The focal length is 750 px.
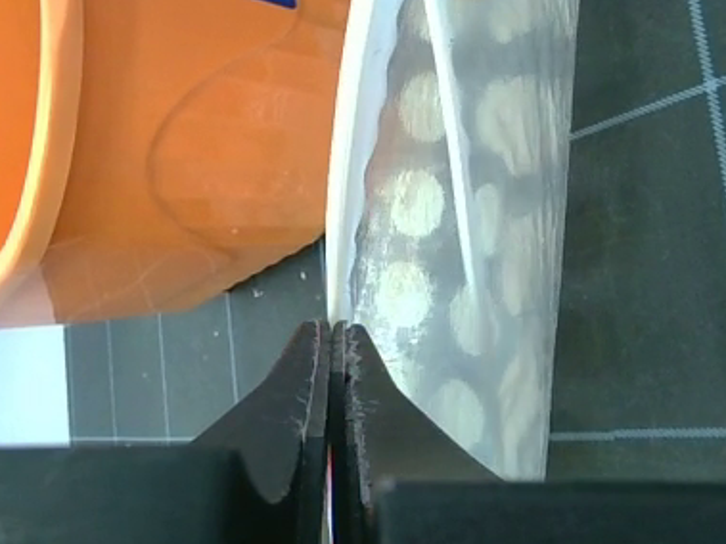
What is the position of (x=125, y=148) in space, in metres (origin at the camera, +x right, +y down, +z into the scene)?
(-0.081, -0.042, 0.252)

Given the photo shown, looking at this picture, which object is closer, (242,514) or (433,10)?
(242,514)

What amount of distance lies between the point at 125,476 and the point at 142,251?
27.1 cm

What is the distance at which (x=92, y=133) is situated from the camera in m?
0.24

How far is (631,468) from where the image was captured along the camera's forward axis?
0.26 m

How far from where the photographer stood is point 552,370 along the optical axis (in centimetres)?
28.2

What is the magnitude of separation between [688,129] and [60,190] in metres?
0.20

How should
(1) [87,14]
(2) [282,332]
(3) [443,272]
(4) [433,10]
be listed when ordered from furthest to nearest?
(2) [282,332]
(1) [87,14]
(3) [443,272]
(4) [433,10]

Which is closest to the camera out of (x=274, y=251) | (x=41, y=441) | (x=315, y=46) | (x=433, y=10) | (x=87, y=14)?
(x=433, y=10)

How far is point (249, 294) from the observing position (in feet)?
1.49

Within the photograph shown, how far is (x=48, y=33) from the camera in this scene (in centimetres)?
22.4

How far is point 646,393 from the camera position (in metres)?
0.25

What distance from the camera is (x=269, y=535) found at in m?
0.05

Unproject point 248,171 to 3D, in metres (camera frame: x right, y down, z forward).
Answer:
(-0.045, -0.039, 0.292)

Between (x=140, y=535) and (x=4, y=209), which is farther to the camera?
(x=4, y=209)

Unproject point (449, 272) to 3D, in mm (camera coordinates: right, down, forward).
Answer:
(21, 0, 186)

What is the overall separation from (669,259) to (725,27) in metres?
0.07

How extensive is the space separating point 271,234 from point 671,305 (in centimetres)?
16.2

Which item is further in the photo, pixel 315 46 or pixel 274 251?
pixel 274 251

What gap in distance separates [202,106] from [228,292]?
8.57 inches

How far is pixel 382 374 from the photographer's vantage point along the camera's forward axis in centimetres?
11.7

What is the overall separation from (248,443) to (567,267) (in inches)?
8.35

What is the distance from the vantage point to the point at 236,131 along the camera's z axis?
0.923 feet
